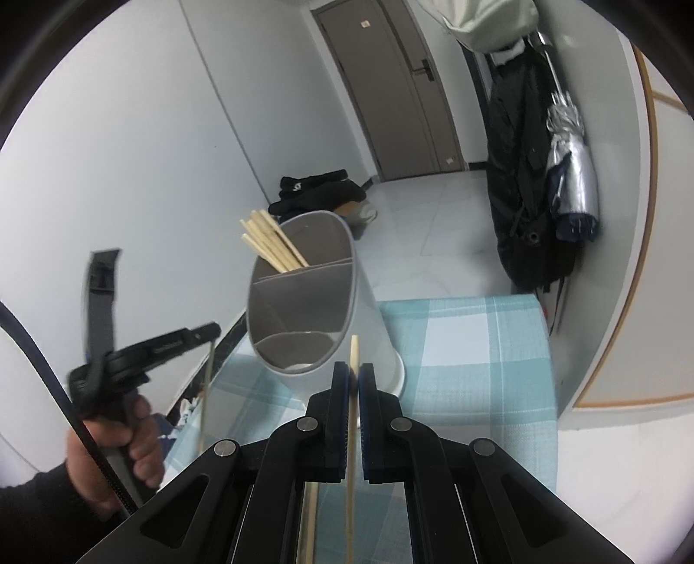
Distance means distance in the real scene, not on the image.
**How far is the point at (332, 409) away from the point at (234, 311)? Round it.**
approx. 124cm

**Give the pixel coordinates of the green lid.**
not in frame

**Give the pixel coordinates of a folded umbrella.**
(568, 182)

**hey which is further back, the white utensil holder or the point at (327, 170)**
the point at (327, 170)

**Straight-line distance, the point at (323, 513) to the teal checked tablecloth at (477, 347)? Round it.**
approx. 23cm

